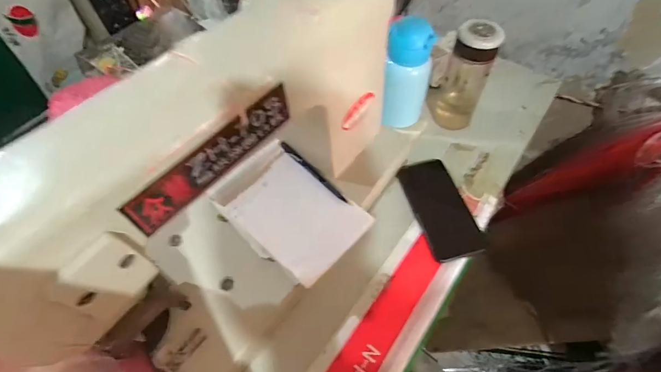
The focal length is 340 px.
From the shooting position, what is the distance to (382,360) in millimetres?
410

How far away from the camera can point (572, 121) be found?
2.714ft

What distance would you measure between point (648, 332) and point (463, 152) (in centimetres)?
38.6

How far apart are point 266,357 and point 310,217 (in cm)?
17.9

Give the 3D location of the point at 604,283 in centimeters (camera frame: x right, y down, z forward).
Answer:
(56.2, 20.1, 69.0)

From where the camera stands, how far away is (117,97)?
26.0 centimetres

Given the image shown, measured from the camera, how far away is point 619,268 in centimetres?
64.5

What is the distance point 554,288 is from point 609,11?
627 millimetres

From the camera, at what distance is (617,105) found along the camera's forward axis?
714mm

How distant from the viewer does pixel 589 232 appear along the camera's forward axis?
747 mm

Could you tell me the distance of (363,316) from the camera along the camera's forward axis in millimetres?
440

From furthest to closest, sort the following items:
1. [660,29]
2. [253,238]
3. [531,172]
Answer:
1. [531,172]
2. [660,29]
3. [253,238]

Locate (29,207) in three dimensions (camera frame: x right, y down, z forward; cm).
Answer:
(-18.2, 1.3, 21.1)

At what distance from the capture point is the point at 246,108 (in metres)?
0.29

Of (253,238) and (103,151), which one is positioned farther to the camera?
(253,238)

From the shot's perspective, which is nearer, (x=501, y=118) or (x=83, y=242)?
(x=83, y=242)

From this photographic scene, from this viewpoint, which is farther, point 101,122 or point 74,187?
point 101,122

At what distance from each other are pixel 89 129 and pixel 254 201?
25.0cm

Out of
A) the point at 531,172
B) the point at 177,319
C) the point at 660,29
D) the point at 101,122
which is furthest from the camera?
the point at 531,172

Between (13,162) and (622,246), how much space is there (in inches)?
34.39

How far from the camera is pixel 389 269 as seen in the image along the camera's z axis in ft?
1.54

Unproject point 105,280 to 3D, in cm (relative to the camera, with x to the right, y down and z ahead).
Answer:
(-15.9, 6.7, 24.5)

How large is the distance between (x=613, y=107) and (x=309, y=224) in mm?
719
